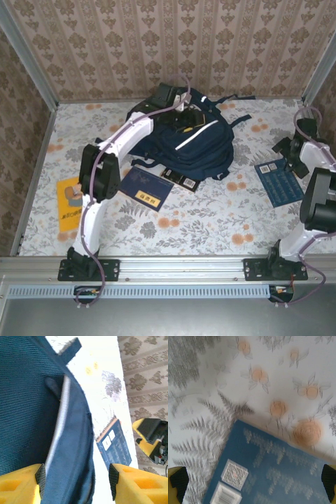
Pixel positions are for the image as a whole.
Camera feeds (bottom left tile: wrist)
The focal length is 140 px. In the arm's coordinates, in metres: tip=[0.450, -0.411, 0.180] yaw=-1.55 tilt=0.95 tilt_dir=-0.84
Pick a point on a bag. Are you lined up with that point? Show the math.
Bag: at (70, 451)
Going straight down, the gripper lands at: (30, 459)
Gap right in the picture ≈ 0.049 m
Gap up in the picture ≈ 0.003 m
Picture right, in the arm's axes = (cos(yaw), sin(yaw)) = (cos(-1.55), sin(-1.55)) = (0.021, -1.000)
Picture up, in the arm's axes = (-sin(yaw), cos(yaw)) = (1.000, 0.021)
Move = gap right · picture right + gap up · picture up = 0.049 · (0.021, -1.000) + 0.003 · (1.000, 0.021) = (0.004, -0.049) m
New position = tip + move = (0.450, -0.411) + (0.004, -0.049) = (0.454, -0.460) m
Distance to move = √(0.004² + (-0.049)²) = 0.049 m
Lined up (within 0.02 m)? 0.049 ≥ 0.02, so no
